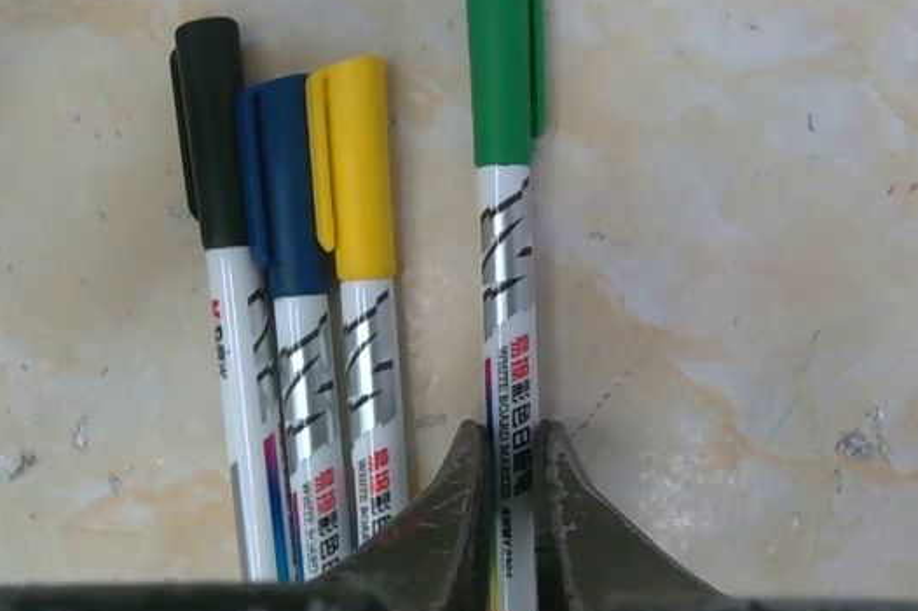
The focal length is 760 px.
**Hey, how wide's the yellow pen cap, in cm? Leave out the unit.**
1.4

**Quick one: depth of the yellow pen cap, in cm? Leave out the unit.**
13.6

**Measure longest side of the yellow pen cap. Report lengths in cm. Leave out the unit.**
3.9

